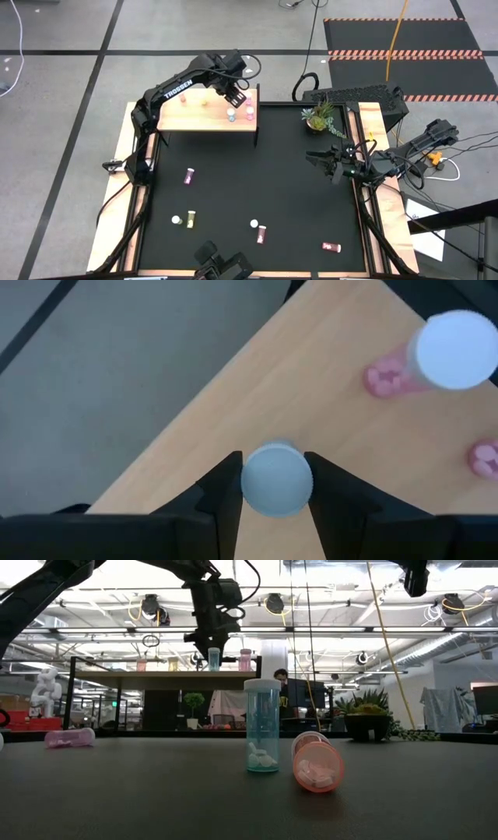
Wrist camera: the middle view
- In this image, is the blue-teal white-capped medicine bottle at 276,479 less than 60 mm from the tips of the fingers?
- yes
